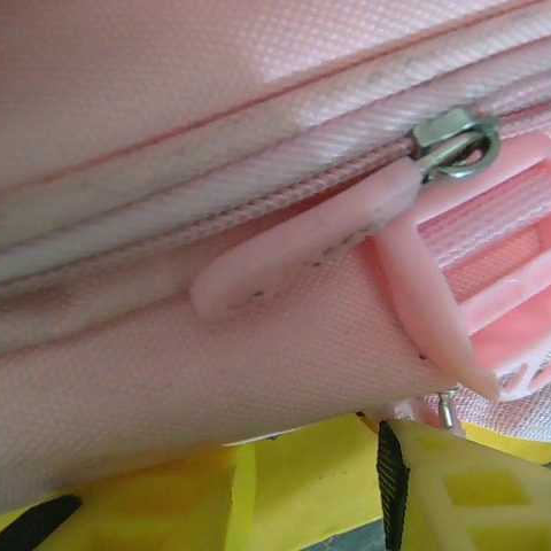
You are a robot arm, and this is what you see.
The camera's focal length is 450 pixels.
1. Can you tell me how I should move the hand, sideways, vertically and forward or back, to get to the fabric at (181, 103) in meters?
left 0.017 m, up 0.067 m, back 0.011 m
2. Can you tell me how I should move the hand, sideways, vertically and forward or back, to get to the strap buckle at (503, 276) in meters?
right 0.029 m, up 0.041 m, back 0.005 m
